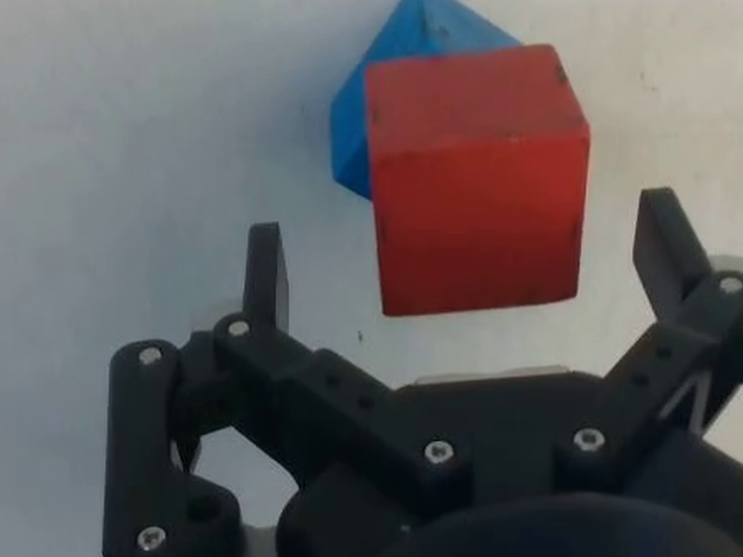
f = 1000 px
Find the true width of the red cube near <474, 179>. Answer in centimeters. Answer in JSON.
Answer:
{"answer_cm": 4.8}
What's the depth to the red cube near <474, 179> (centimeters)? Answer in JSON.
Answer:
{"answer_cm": 22.4}
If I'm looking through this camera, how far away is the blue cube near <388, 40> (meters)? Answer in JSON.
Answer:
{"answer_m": 0.295}
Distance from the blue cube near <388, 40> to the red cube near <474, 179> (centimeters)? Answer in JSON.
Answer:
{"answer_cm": 9.0}
